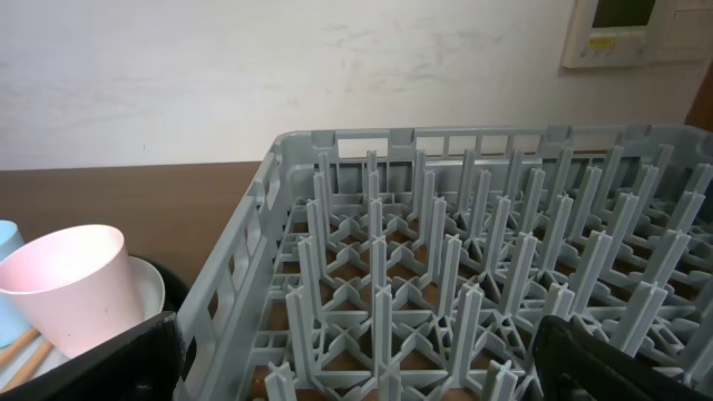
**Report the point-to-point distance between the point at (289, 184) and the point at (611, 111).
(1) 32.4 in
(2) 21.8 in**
(2) 21.8 in

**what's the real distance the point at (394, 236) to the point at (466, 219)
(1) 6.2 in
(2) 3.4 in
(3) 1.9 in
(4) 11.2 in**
(2) 3.4 in

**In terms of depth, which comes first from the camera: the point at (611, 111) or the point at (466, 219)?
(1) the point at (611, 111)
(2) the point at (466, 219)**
(2) the point at (466, 219)

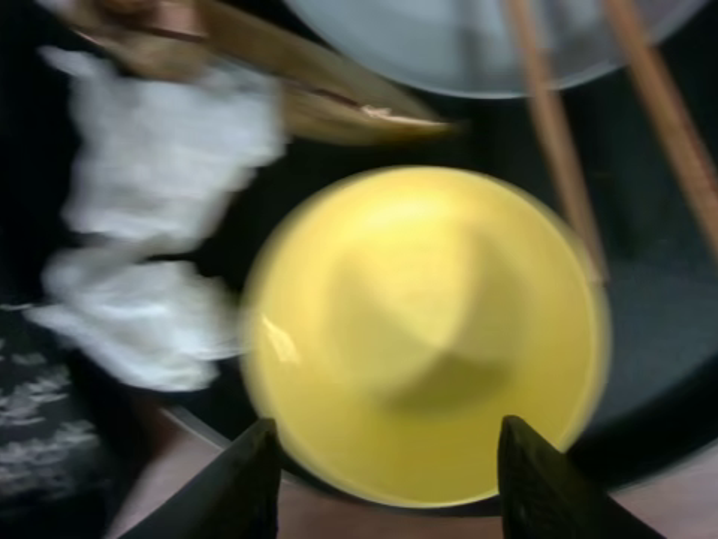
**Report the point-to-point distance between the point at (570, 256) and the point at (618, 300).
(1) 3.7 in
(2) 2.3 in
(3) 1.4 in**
(2) 2.3 in

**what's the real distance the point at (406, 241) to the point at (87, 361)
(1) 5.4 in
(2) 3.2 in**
(1) 5.4 in

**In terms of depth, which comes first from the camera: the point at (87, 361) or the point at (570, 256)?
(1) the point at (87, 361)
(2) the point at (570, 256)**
(2) the point at (570, 256)

